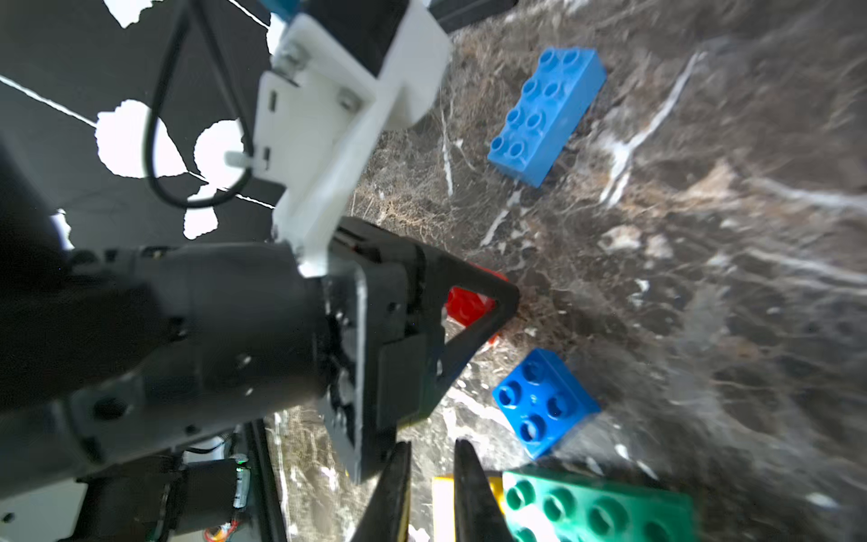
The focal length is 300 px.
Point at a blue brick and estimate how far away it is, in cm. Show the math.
Position in the image: (558, 95)
Endpoints: (521, 96), (575, 127)
Span in pixels = √((575 − 521)² + (127 − 96)²) = 62 px
Actual span ≈ 3.5 cm
Distance from the camera = focal length × actual span ÷ span in pixels = 300 × 3.5 ÷ 62 = 16.9 cm
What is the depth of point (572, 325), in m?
0.148
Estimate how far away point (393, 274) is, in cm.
8.0
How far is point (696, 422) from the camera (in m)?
0.109
